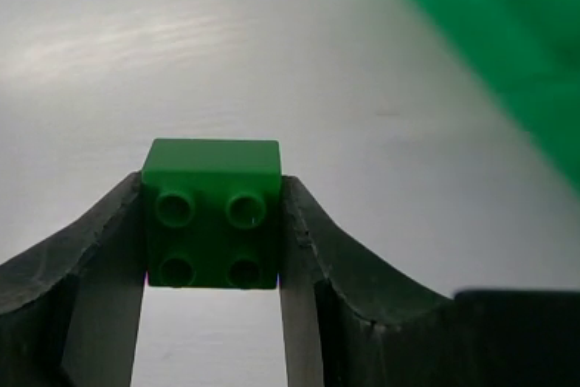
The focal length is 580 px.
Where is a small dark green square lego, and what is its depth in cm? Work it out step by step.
Location: (211, 192)
Edges: (209, 286), (212, 140)
Apparent span = sqrt((212 - 209)^2 + (286 - 140)^2) = 146 px
Actual span ≈ 3.5 cm
Depth = focal length * actual span / apparent span = 580 * 3.5 / 146 = 13.9 cm
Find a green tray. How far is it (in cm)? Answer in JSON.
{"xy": [574, 19], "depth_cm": 23.9}
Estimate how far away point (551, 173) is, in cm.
24.8
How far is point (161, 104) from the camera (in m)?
0.288
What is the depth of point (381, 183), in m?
0.265
